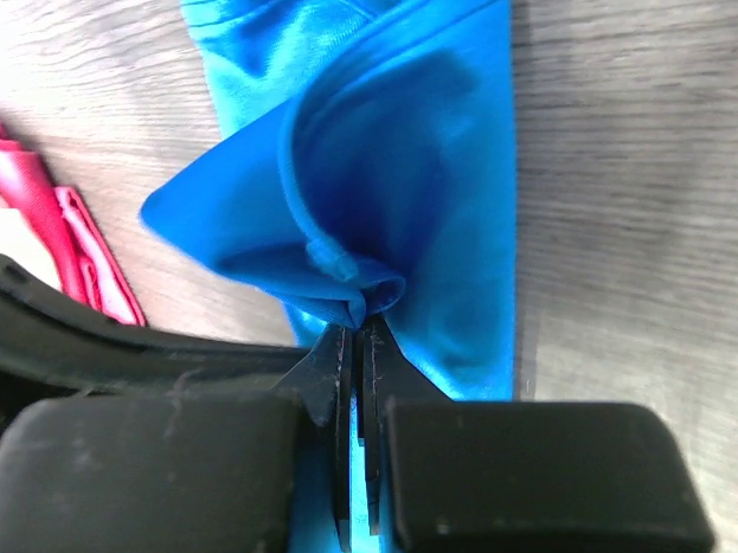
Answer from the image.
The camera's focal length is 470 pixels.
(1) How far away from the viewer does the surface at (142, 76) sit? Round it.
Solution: 7 inches
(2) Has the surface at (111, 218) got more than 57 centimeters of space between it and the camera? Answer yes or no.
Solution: no
